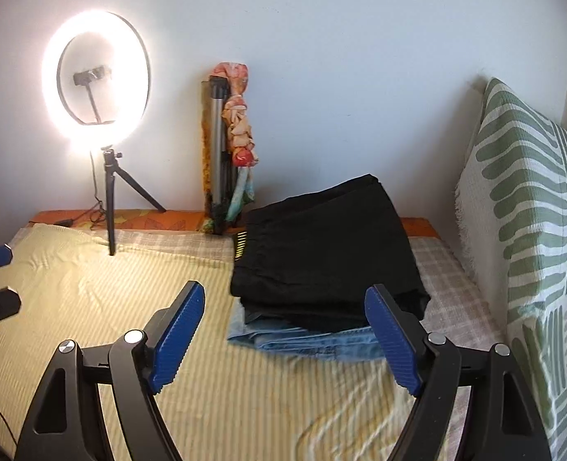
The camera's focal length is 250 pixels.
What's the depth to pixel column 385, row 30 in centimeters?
Around 34 centimeters.
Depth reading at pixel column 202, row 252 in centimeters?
Depth: 46 centimeters.
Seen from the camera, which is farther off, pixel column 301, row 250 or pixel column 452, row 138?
Pixel column 452, row 138.
